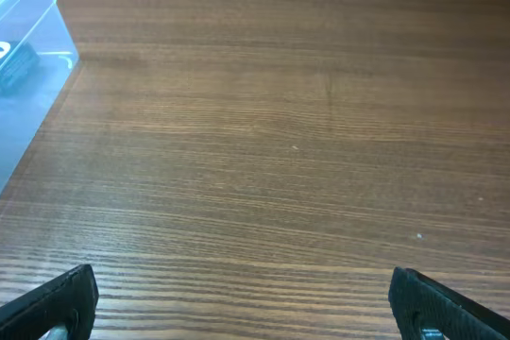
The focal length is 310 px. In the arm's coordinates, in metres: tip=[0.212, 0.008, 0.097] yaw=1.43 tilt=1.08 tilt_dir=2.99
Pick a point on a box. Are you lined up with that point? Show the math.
Box: pixel (13, 48)
Going straight down, the gripper lands at: (249, 339)
Error right in the picture ≈ -0.197 m
Error up in the picture ≈ 0.201 m
Picture right, in the arm's axes = (cos(yaw), sin(yaw)) = (cos(1.43), sin(1.43)) = (0.140, 0.990)
Picture up, in the arm's axes = (-sin(yaw), cos(yaw)) = (-0.990, 0.140)
Move = error right × picture right + error up × picture up = -0.197 × (0.140, 0.990) + 0.201 × (-0.990, 0.140) = (-0.227, -0.167) m
Goal = tip + move = (0.212, 0.008) + (-0.227, -0.167) = (-0.015, -0.159) m
Distance to move = √((-0.227)² + (-0.167)²) = 0.282 m
Lined up (within 0.02 m)? 0.282 ≥ 0.02, so no
